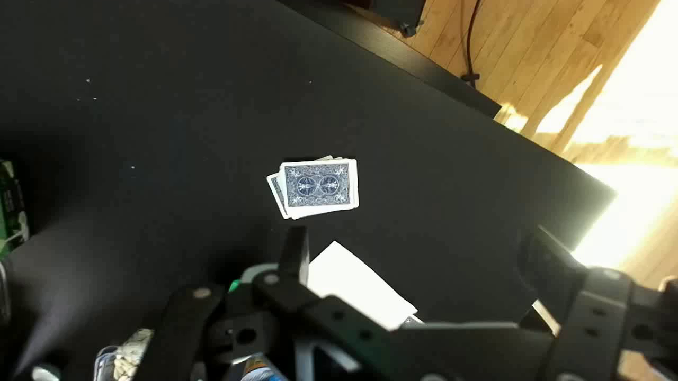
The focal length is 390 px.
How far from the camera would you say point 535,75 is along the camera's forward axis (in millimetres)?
1308

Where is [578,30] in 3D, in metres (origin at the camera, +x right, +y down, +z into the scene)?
(0.767, -0.530, 1.262)

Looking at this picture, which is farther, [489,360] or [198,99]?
[198,99]

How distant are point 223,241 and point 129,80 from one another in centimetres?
22.8

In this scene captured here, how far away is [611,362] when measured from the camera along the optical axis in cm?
7.3

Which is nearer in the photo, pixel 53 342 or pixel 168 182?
pixel 168 182

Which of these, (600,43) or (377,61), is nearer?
(377,61)

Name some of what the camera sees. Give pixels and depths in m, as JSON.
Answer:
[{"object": "table", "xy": [174, 116], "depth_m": 0.466}]

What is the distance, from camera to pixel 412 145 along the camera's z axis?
48.6 centimetres

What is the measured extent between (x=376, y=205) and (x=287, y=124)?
0.16 metres

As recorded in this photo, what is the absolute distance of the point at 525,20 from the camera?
1.25m

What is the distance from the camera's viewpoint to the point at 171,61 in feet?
1.45

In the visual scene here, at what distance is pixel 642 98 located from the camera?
1338mm

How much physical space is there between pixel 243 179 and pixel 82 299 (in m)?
0.31

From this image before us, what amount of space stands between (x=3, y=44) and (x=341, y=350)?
55.2 centimetres

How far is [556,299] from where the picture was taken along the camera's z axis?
5.20 inches

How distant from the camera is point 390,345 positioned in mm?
79

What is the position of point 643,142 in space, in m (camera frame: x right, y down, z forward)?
(1.083, -0.184, 1.394)
